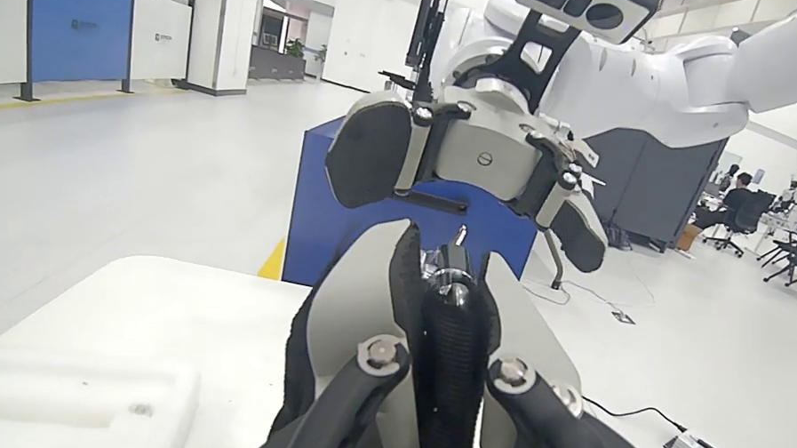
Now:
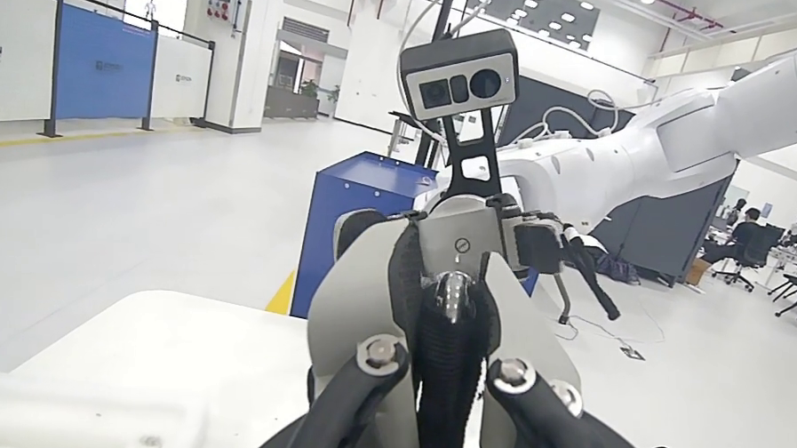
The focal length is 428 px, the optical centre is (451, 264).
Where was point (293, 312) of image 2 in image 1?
[285, 277]
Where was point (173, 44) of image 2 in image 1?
[151, 1]
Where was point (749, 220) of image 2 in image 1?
[741, 185]
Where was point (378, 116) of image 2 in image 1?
[368, 77]
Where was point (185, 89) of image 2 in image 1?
[165, 48]
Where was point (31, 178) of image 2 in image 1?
[9, 144]
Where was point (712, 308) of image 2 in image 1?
[701, 272]
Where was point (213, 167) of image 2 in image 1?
[198, 131]
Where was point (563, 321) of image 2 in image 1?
[556, 286]
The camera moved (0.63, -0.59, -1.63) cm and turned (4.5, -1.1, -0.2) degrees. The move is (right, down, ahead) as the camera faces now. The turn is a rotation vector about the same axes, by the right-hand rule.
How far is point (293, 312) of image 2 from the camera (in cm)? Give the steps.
In image 1: (285, 277)
Lens distortion: small
Corrected for the turn = (285, 277) rotated by (-4.5, 1.1, 0.2) degrees = (293, 310)
Shift in y = 310 - 312 = -2 px, too small to triangulate
Depth by eye: about 73.3 cm
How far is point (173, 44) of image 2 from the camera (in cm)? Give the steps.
In image 1: (151, 1)
Lens distortion: too large to triangulate
Depth by eye: about 468.1 cm
